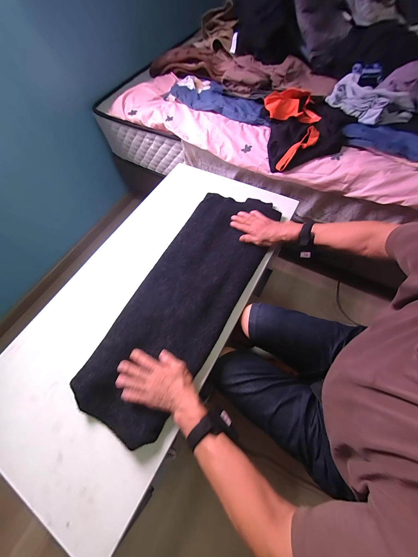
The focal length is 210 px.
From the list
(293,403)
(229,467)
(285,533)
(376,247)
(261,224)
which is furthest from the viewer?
(261,224)

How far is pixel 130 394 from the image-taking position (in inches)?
17.34

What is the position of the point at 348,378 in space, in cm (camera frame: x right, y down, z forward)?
(21.3, 15.3, 31.7)

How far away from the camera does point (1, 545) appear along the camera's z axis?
755 mm

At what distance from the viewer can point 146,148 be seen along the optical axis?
0.91 m

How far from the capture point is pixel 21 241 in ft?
3.75

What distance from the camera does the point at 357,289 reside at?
3.092 ft

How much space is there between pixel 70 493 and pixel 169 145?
104.9cm

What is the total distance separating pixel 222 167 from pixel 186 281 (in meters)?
0.50

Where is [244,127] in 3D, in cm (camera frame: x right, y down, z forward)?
(12.3, -51.9, 71.6)

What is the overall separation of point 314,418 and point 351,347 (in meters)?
0.19

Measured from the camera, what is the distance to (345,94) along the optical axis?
0.67m

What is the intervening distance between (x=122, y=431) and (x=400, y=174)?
36.53 inches

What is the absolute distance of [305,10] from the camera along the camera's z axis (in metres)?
0.68

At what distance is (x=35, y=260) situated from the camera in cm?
121.1

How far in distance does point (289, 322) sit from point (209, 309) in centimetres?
19.5

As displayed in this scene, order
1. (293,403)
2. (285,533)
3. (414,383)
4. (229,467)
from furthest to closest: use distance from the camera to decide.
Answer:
(293,403) → (229,467) → (285,533) → (414,383)

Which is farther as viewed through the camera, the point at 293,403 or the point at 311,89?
the point at 311,89

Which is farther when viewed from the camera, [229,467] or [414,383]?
[229,467]

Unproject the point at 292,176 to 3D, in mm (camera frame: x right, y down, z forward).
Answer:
(261, -318, 649)

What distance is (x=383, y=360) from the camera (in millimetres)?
264

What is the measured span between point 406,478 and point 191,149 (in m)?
0.92

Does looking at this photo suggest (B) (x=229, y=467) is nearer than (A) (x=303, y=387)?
Yes
